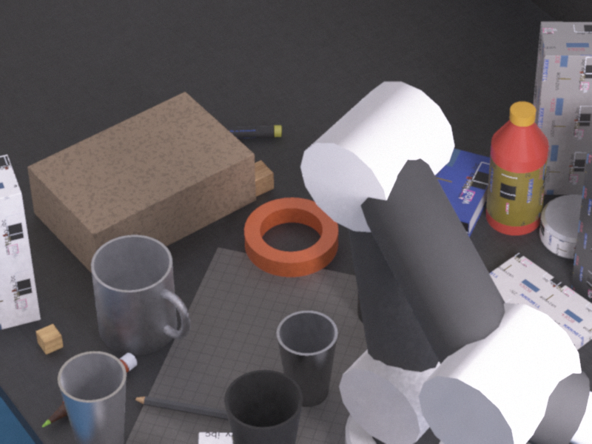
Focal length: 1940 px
Question: For this image, determine the depth of the cup @ column 95, row 397. (Unit: meters)
Answer: About 2.13 m.

Question: For this image, determine the depth of the cube @ column 49, row 339. (Unit: meters)
Answer: About 2.22 m.

Question: For this image, determine the depth of the box @ column 564, row 103. (Unit: meters)
Answer: About 2.32 m.

Question: For this image, determine the depth of the surface at column 525, row 120. (Unit: meters)
Answer: About 2.27 m.

Question: For this image, determine the depth of the surface at column 565, row 55. (Unit: meters)
Answer: About 2.27 m.

Question: For this image, determine the depth of the surface at column 564, row 317. (Unit: meters)
Answer: About 2.25 m.

Question: For this image, determine the depth of the surface at column 499, row 54. (Unit: meters)
Answer: About 2.62 m.

Question: I'd like the distance from the camera to the surface at column 494, row 206. (Unit: meters)
Answer: About 2.35 m.

